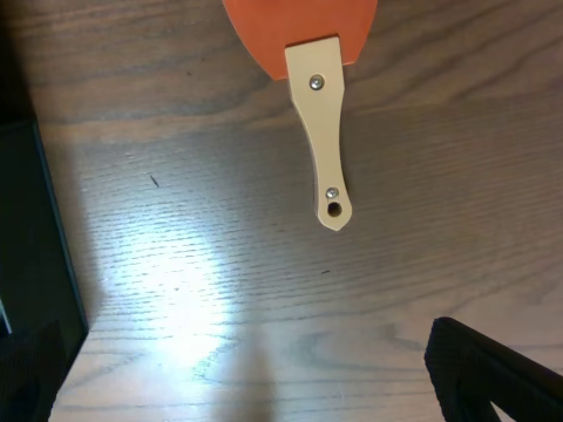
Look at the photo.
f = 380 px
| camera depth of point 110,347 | 31.4 cm |
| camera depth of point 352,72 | 25.7 cm |
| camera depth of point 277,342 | 33.0 cm |
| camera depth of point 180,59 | 24.1 cm |
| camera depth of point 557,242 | 32.3 cm |
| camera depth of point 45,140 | 24.8 cm |
